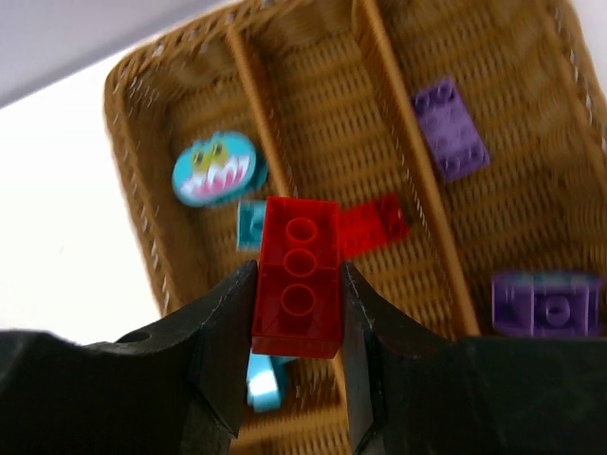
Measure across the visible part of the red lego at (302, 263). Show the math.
True span ≈ 6.4 cm
Edges: (295, 356), (308, 200)
Span in the image = sqrt((308 - 295)^2 + (356 - 200)^2) = 157 px
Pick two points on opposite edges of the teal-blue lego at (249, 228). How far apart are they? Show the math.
True span ≈ 3.5 cm
Edges: (249, 250), (251, 201)
Span in the image = sqrt((251 - 249)^2 + (250 - 201)^2) = 49 px
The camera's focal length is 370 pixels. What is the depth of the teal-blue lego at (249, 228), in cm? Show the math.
Distance from the camera = focal length * true span / span in the image = 370 * 3.5 / 49 = 26.4 cm
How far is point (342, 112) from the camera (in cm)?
27.4
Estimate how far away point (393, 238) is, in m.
0.252
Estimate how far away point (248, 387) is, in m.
0.254
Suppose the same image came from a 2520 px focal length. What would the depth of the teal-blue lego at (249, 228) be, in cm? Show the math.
Distance from the camera = focal length * true span / span in the image = 2520 * 3.5 / 49 = 180.0 cm
